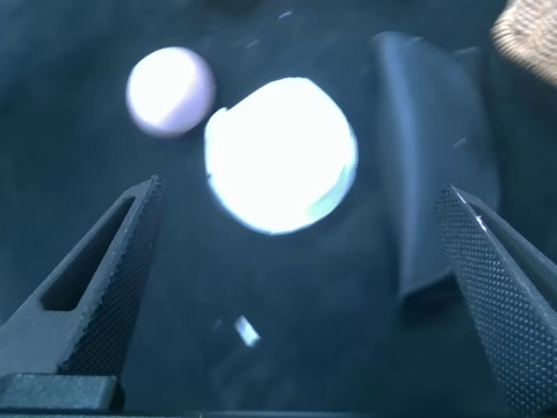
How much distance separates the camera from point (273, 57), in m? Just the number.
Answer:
0.321
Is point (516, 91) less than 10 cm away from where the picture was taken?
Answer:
No
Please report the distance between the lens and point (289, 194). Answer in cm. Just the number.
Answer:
24.9
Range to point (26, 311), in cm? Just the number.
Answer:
7.6
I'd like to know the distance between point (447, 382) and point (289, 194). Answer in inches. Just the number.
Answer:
5.8
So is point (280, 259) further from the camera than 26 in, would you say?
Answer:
No
